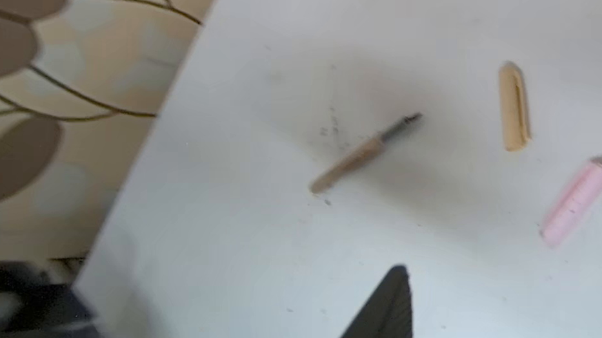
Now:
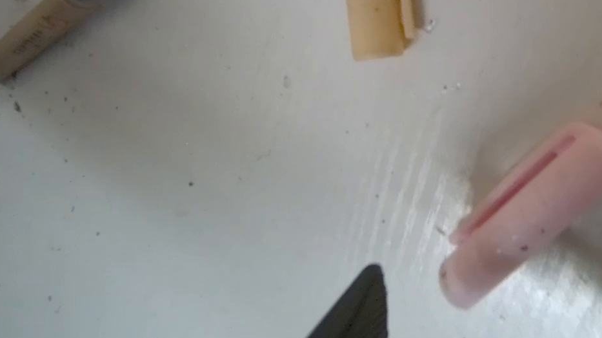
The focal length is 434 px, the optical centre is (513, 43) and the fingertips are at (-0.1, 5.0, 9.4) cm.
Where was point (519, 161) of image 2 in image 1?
[569, 181]
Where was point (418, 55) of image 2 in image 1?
[529, 148]
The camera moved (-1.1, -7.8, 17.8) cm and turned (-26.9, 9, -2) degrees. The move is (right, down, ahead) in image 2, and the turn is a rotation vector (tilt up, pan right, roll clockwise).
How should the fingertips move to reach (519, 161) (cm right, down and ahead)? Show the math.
Match in image 1: (569, 181)
Lens distortion: small
With the camera's turn undone = (569, 181) rotated by (26.9, -9, 2) degrees = (497, -28)
Disparity in y = -28 - 161 = -189 px
Pixels from centre = -28 - 43 = -71 px
Depth = (focal length × move down - pixels from centre × move ahead) / disparity = (434 × (-7.8) - (-71) × 17.8) / (-189) = (-3385.2 - (-1263.8)) / (-189) = -2121.4 / (-189) = 11.2 cm
Right of the camera ≈ 0.2 cm
Down from the camera ≈ 2.9 cm
From the fingertips = (right, down, depth) - fingertips = (0.2, 2.9, 11.2) - (-0.1, 5.0, 9.4) = (0.3, -2.1, 1.8) cm
Would closing now pinch that exact spot? no
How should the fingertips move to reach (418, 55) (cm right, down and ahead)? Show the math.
Match in image 1: (529, 148)
Lens distortion: small, but non-square pixels can throw off triangulation
Depth ≈ 12.0 cm
Right of the camera = (x - centre x) × depth / focal length = (418 - 513) × 12.0 / 434 = -2.6 cm
Down from the camera = (y - centre y) × depth / focal length = (55 - 43) × 12.0 / 434 = 0.3 cm
From the fingertips = (right, down, depth) - fingertips = (-2.6, 0.3, 12.0) - (-0.1, 5.0, 9.4) = (-2.5, -4.7, 2.6) cm
Would closing now pinch that exact spot? no
